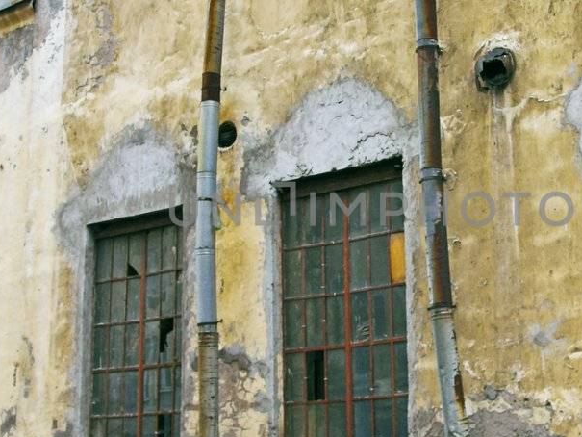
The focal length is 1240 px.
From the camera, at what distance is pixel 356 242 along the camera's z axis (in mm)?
8876

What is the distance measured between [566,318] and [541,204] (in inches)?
29.8

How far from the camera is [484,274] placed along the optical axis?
26.2 feet

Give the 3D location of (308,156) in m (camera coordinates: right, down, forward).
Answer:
(0.13, -0.46, 9.11)

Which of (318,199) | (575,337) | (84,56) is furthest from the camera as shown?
(84,56)

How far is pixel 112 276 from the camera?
1053cm

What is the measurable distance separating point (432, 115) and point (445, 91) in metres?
0.23

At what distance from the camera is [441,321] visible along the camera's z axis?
7.96m

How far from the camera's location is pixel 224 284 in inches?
373

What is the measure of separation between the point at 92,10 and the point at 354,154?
3416 mm

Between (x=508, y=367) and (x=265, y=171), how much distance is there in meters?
2.61

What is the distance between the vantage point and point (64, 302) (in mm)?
10689

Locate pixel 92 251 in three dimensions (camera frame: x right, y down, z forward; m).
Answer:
(-1.67, 0.28, 10.68)

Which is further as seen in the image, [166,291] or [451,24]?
[166,291]

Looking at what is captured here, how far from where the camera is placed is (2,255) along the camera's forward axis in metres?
11.4

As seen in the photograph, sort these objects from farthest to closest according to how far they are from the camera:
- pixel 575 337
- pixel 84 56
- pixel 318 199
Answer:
pixel 84 56 → pixel 318 199 → pixel 575 337

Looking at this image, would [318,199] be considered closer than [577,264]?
No

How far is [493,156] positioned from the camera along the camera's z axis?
8.05 metres

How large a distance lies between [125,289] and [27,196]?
5.04 feet

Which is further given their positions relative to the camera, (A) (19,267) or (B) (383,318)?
(A) (19,267)

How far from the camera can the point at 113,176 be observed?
10.5 meters

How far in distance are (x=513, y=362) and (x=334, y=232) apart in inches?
73.9

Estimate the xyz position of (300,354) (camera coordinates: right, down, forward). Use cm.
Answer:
(7, 99, 901)
